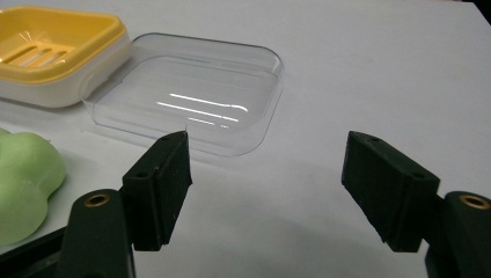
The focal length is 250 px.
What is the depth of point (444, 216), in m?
0.062
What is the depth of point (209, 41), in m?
0.252
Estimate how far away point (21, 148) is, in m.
0.117
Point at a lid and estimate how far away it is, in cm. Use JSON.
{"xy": [197, 85], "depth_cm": 20.1}
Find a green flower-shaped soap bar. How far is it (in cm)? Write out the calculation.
Position in the image: (31, 160)
Edge pixels: (33, 133), (33, 232)
Size in pixels = 232 - 133 = 99 px
Real size: about 4.7 cm
Distance from the camera = focal length * real size / size in pixels = 250 * 4.7 / 99 = 11.9 cm
